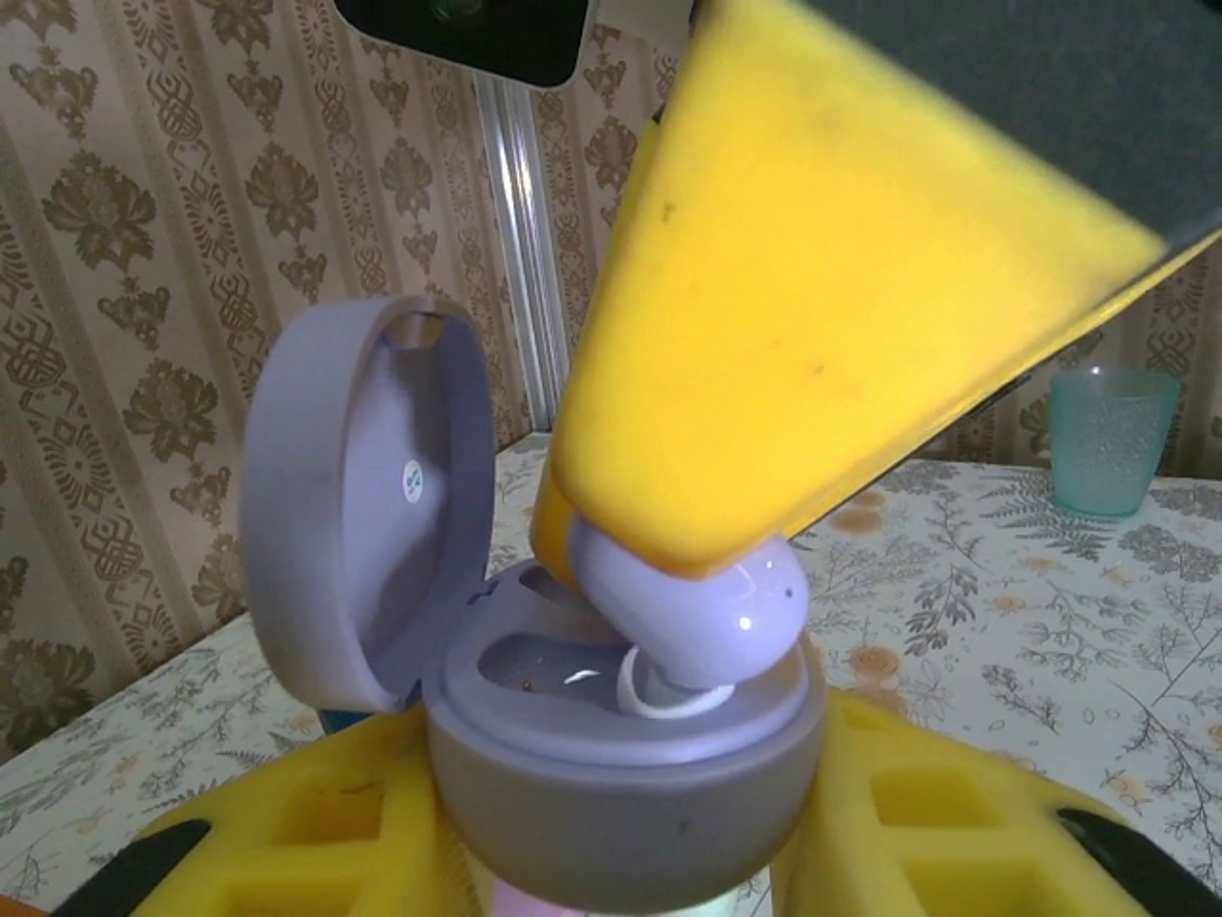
Left or right: which way does the teal cup travel to reach the lid in this shot?
left
Express, in the camera's frame, the shift needed to bring the lavender charging case located at 604,810 to the location of the teal cup located at 1114,415: left/right, up/down, forward/back. Answer in m. Positive means right and up and forward.
+0.341, +0.057, +0.448
Which way does the teal cup need to move relative to the camera to reach the lid, farther or closer?
closer
With respect to the picture, does the lavender charging case located at 604,810 head down or up to reach the lid?
up
